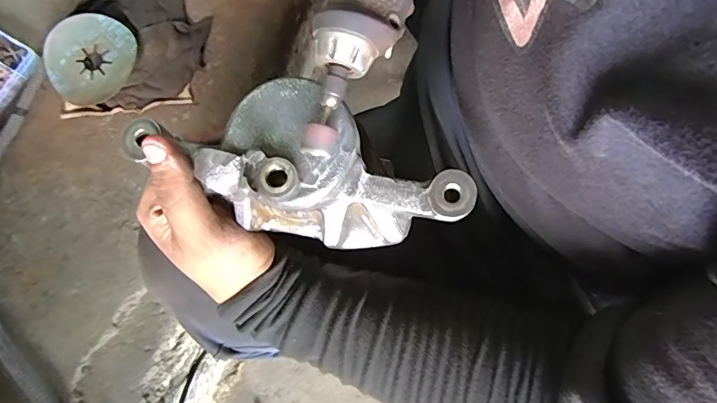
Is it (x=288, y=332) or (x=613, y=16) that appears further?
(x=288, y=332)

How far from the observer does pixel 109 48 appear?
0.561 metres

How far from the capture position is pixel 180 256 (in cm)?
24.7

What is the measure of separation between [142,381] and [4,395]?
14.0cm

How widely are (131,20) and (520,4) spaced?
0.563 meters

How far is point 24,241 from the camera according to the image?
533 millimetres

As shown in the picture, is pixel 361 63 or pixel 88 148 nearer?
pixel 361 63

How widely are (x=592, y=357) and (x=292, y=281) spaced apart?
155 millimetres

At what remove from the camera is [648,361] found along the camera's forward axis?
176mm

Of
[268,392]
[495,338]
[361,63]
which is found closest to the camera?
[361,63]

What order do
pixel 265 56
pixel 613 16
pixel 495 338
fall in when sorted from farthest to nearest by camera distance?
pixel 265 56 > pixel 495 338 > pixel 613 16

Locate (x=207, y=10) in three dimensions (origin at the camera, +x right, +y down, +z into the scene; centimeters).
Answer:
(-19.0, -23.9, 58.0)

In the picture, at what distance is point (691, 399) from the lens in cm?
15.4

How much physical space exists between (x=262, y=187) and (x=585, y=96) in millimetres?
134

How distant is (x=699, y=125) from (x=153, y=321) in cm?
53.7

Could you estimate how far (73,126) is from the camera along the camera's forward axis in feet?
1.820

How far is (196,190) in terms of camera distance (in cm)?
23.4

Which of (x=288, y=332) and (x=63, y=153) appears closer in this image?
(x=288, y=332)

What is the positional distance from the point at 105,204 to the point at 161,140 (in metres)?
0.370

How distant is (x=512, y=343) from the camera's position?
0.783ft

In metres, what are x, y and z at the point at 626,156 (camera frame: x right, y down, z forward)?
(0.080, -0.013, 0.138)

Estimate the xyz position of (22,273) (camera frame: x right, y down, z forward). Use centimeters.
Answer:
(-38.1, 8.2, 52.6)

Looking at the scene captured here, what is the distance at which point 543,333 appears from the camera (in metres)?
0.244
